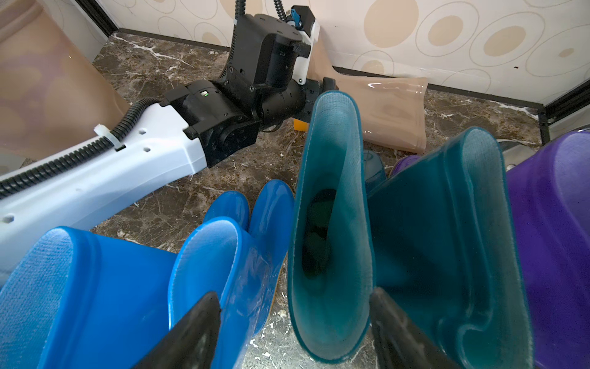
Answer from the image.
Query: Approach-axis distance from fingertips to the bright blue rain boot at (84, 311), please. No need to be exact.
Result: Roughly 0.02 metres.
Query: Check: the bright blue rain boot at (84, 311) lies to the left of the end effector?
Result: yes
